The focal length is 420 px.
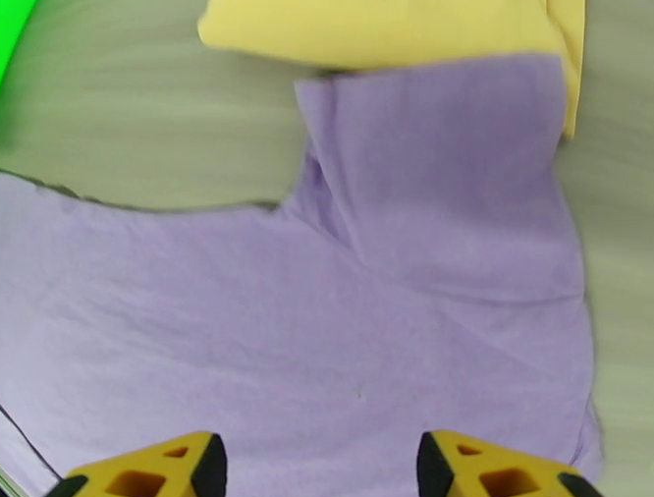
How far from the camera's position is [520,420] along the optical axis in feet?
0.65

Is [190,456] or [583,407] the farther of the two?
[583,407]

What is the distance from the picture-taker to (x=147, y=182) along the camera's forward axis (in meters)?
0.28

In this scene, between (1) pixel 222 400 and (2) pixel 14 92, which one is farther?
(2) pixel 14 92

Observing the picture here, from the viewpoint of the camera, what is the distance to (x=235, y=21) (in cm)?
21.9

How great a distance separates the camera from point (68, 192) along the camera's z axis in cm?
30.0

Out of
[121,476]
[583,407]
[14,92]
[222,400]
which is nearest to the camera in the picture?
[121,476]

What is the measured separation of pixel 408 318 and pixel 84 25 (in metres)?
0.41

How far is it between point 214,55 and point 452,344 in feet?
0.82

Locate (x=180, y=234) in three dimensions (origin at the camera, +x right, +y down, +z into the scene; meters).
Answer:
(-0.097, -0.009, 0.263)

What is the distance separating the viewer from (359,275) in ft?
0.76

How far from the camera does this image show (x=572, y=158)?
0.20m

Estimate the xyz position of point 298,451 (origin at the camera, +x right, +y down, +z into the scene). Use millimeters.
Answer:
(-18, 124, 231)

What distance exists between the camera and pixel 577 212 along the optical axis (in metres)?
0.20

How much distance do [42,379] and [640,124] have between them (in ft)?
1.68

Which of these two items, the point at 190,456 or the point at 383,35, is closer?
the point at 190,456

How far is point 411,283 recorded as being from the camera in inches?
8.75

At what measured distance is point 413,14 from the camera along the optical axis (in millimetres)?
188

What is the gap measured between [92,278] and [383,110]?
0.24 m

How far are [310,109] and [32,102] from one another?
1.083 ft

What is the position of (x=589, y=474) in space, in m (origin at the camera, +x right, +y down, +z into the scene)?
(0.161, 0.139, 0.182)

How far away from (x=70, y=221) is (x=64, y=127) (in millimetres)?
95

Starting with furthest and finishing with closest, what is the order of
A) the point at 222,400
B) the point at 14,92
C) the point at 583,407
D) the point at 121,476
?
the point at 14,92, the point at 222,400, the point at 583,407, the point at 121,476
